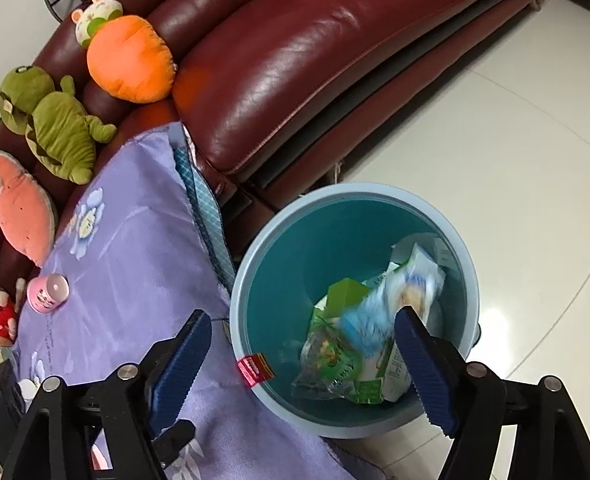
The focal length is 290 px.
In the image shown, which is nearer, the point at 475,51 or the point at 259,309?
the point at 259,309

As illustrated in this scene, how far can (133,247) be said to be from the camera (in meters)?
0.32

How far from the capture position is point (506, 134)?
2.001 ft

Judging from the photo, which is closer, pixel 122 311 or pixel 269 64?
pixel 122 311

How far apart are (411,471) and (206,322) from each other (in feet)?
2.19

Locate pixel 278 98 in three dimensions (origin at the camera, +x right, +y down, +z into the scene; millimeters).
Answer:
(-30, -250, 475)

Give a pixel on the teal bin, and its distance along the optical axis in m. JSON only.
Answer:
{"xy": [259, 263], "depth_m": 0.308}

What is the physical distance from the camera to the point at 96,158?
0.71 meters

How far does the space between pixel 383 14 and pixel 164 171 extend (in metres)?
0.51

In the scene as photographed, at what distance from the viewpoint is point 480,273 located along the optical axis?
0.55 meters

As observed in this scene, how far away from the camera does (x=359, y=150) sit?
0.82 m

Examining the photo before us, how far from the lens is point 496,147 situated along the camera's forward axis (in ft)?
2.02

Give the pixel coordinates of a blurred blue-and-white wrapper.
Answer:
(402, 305)

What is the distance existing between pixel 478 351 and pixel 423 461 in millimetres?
277

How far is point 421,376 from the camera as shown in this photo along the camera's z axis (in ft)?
0.27

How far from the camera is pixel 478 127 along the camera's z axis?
658mm

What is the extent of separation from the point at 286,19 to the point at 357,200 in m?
0.49

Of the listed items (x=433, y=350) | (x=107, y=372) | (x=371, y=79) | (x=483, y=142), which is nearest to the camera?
(x=433, y=350)

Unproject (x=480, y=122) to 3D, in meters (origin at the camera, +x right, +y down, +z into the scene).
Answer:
(0.525, -0.332, 0.658)
